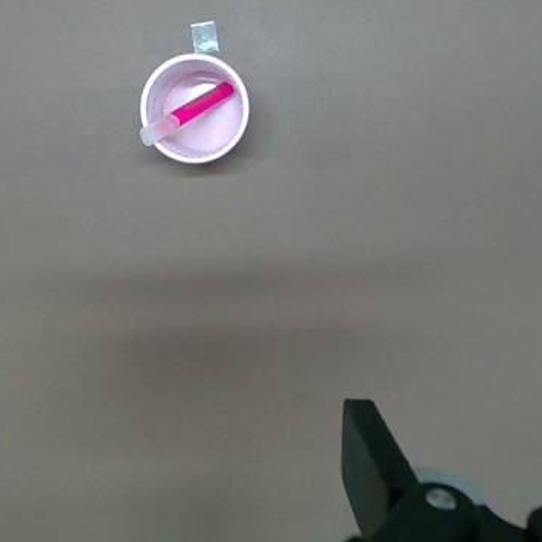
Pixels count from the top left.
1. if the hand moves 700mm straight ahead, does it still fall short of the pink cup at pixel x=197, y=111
no
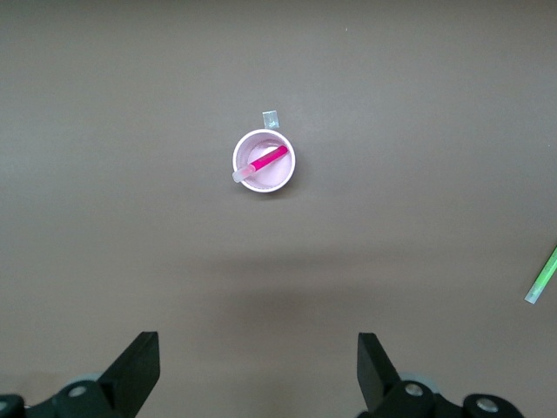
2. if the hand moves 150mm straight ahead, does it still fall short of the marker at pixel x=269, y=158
yes
